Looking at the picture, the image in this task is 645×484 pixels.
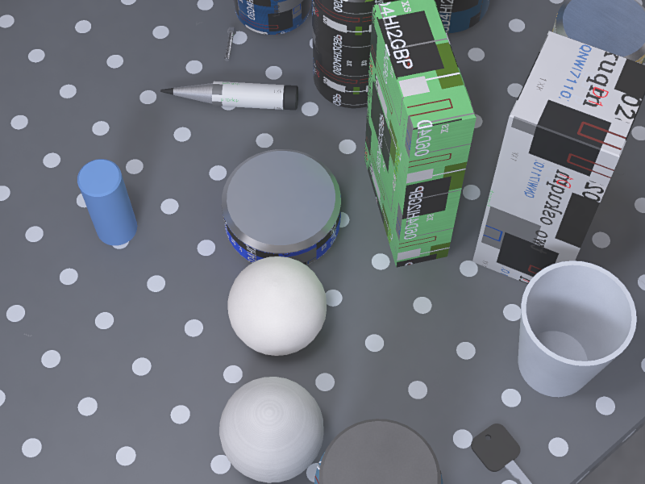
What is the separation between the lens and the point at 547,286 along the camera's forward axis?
0.733 m

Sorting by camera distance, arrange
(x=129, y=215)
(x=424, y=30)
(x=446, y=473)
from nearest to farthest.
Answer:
(x=424, y=30) → (x=446, y=473) → (x=129, y=215)

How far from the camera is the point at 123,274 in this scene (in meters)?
0.812

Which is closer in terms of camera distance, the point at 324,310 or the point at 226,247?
the point at 324,310

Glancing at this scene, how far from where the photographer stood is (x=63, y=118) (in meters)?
0.874

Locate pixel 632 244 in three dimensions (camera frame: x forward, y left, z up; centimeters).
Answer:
(82.1, -22.5, -0.1)

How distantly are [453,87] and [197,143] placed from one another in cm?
26.2

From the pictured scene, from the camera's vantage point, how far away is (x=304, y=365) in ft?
2.556

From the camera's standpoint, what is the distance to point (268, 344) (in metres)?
0.741

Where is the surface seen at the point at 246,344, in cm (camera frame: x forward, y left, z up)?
(75.4, 5.1, -6.8)

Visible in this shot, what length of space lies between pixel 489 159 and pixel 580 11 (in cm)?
13.8

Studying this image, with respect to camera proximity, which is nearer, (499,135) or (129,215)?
(129,215)

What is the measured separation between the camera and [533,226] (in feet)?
2.418

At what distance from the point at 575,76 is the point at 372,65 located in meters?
0.139

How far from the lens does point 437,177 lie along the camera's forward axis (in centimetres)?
70.9

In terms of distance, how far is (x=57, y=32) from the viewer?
0.912 metres

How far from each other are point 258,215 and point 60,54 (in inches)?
9.31

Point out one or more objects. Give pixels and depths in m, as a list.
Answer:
- marker (241,94): 0.862 m
- ball (271,429): 0.690 m
